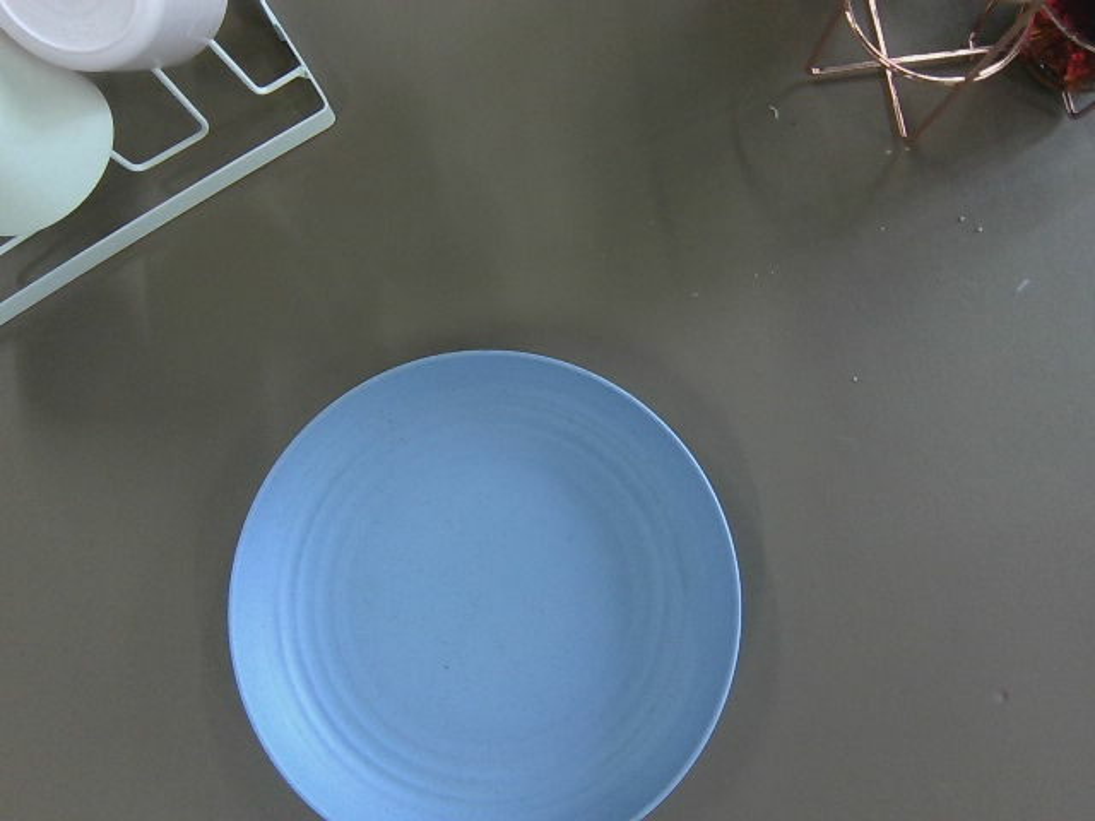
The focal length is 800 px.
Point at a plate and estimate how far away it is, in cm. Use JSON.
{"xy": [485, 594], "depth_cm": 37.4}
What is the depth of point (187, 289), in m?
0.397
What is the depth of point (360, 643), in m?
0.369
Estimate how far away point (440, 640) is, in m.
0.371
